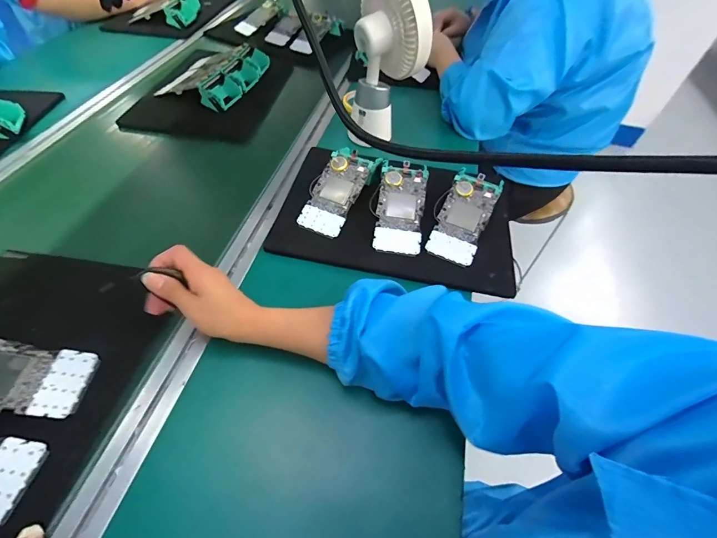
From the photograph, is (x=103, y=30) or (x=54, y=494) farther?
(x=103, y=30)

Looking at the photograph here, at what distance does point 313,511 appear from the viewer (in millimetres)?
352

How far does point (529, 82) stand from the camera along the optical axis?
2.121 ft

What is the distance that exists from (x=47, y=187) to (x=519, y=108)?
2.758 ft

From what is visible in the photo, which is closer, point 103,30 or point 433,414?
point 433,414

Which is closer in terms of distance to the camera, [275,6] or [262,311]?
[262,311]

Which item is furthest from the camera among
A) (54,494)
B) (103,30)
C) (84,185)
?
(103,30)

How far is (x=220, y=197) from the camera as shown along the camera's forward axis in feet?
2.042

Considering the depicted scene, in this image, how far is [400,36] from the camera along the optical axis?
1.677 feet

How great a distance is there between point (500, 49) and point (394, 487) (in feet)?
2.467

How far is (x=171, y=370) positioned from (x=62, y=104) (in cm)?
69.8

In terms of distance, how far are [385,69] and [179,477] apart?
0.625 meters

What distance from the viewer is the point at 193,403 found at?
362 millimetres

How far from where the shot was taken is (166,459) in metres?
0.334

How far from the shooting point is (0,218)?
0.505 metres

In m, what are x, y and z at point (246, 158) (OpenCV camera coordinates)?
(-0.209, -0.206, 0.641)

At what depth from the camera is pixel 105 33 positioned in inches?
36.86

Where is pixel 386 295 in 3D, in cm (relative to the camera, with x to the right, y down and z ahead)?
(3.0, 2.9, 36.9)

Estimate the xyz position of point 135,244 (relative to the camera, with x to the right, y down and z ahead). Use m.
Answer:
(-0.366, -0.040, 0.564)

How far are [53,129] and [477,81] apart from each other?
799 mm

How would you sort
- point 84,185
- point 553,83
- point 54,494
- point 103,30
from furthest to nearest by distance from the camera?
point 103,30 → point 553,83 → point 84,185 → point 54,494

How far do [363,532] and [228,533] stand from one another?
0.130 metres

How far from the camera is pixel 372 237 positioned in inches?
19.15
